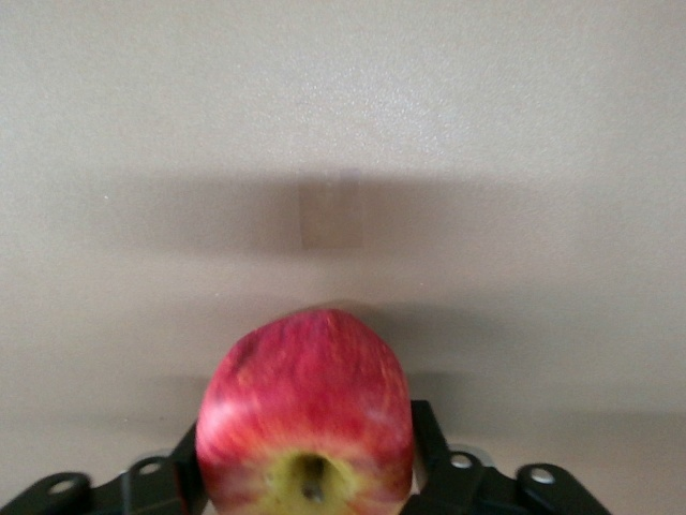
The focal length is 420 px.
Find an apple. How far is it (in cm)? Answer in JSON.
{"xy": [303, 431], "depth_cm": 10.4}
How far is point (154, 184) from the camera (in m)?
0.151
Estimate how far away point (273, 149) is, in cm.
14.7
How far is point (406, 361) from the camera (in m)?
0.165
